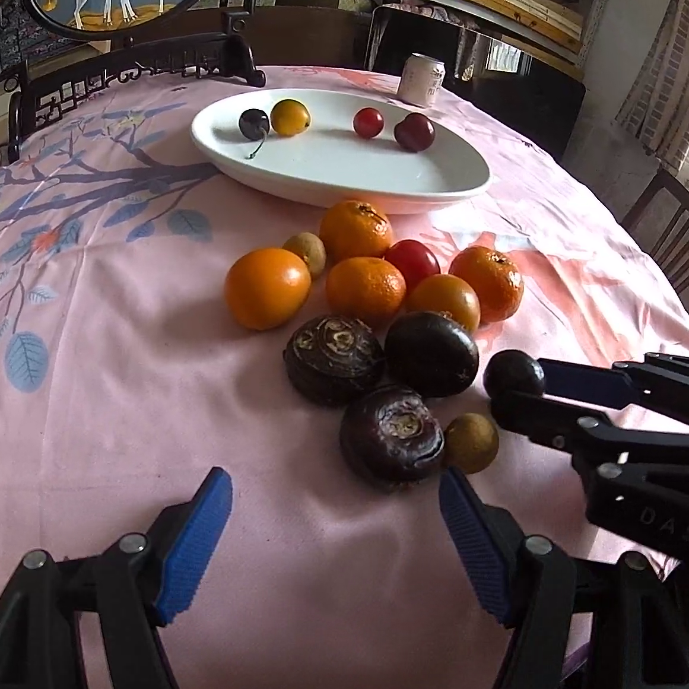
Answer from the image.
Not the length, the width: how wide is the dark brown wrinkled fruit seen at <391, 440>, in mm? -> 37 millimetres.
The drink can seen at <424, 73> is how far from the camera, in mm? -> 403 millimetres.
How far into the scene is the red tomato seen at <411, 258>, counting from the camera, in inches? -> 7.0 inches.
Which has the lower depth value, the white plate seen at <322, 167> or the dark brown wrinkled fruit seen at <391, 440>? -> The dark brown wrinkled fruit.
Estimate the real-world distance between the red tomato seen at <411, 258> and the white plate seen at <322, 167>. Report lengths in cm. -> 14.0 centimetres.
